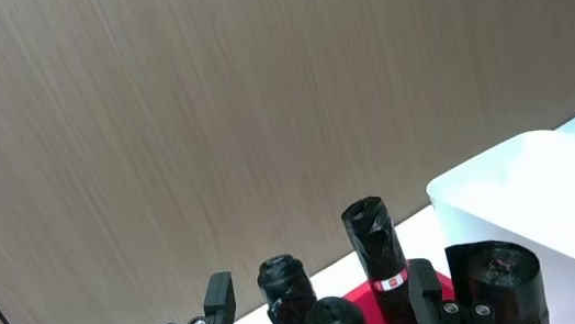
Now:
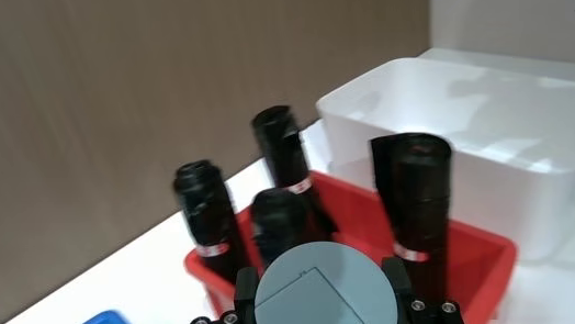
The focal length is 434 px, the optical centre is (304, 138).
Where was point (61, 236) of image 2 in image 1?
[191, 304]
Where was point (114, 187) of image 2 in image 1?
[236, 262]
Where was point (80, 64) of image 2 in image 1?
[207, 155]
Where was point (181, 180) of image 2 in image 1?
[264, 275]
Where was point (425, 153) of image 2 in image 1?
[506, 269]
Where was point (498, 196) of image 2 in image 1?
out of view
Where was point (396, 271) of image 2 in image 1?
on the gripper
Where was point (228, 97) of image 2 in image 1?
[345, 176]
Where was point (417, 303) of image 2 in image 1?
on the gripper
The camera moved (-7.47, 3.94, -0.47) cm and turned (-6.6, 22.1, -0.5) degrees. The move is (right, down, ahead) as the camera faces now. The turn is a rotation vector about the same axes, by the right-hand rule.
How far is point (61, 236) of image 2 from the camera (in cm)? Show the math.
Match in image 1: (191, 304)
Lens distortion: small
With the camera's turn undone = (191, 304) rotated by (6.6, -22.1, 0.5) degrees = (-11, 273)
Parallax in x = -11 - 61 = -72 px
Pixels from centre = -11 - 304 = -315 px
Depth = (focal length * move right - pixels from centre * move ahead) / parallax = (434 * (-7.47) - (-315) * (-0.47)) / (-72) = (-3241.98 - 148.05) / (-72) = -3390.03 / (-72) = 47.1 cm
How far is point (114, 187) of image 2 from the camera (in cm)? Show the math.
Match in image 1: (236, 262)
Lens distortion: small
With the camera's turn undone = (236, 262) rotated by (6.6, -22.1, 0.5) degrees = (47, 222)
Parallax in x = 47 - 114 = -67 px
Pixels from centre = 47 - 304 = -257 px
Depth = (focal length * move right - pixels from centre * move ahead) / parallax = (434 * (-7.47) - (-257) * (-0.47)) / (-67) = (-3241.98 - 120.79) / (-67) = -3362.77 / (-67) = 50.2 cm
